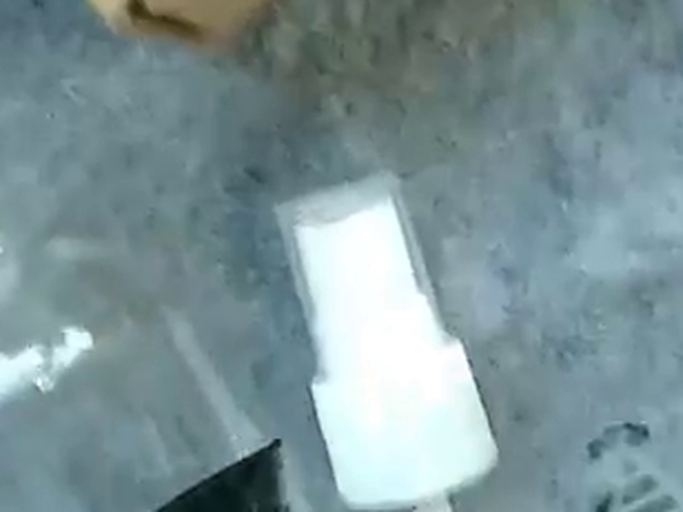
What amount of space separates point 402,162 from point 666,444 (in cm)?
5.6

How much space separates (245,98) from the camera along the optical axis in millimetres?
144

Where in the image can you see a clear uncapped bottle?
(45, 400)

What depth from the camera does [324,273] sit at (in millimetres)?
135

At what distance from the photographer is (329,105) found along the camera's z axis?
0.469ft

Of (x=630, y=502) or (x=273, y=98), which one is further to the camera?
(x=273, y=98)

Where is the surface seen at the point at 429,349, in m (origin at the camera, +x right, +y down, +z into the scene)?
(0.012, 0.012, 0.133)

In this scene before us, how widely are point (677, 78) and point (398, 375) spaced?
0.06 m

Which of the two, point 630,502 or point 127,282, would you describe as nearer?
point 630,502

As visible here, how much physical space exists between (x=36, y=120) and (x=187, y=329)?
3.7 centimetres

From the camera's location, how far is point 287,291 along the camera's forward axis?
0.15 meters

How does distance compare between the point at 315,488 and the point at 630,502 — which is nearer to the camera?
the point at 630,502

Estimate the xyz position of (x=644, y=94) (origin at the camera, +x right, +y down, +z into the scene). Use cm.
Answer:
(4.1, -2.2, 13.9)

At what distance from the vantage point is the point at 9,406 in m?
0.15

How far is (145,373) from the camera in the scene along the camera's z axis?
15.2cm

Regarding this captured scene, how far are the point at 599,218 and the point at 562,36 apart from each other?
0.03m

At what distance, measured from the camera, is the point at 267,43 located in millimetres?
142

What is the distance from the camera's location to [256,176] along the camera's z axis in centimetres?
14.5
